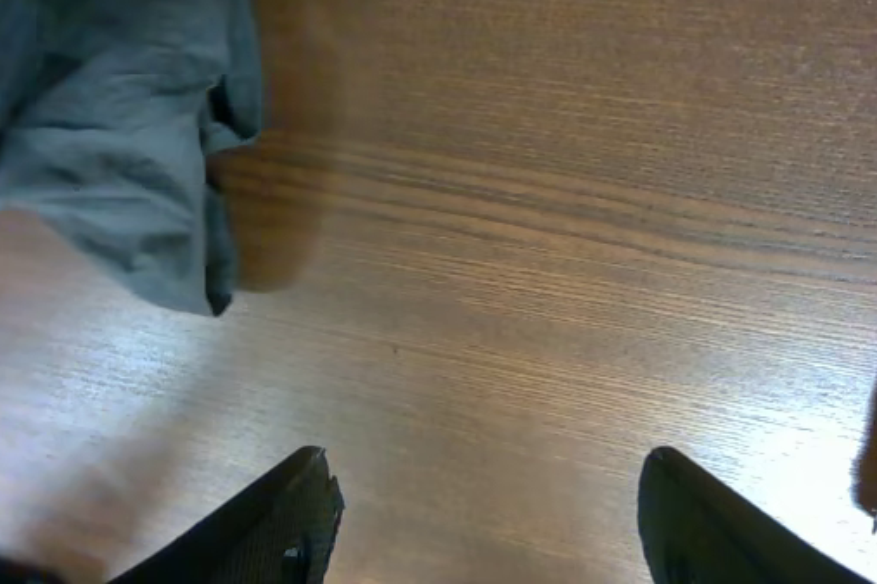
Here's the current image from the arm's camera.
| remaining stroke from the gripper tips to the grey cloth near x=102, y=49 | 20.2 centimetres |
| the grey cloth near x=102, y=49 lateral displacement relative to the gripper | Left 17.7 centimetres |
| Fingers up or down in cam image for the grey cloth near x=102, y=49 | Up |
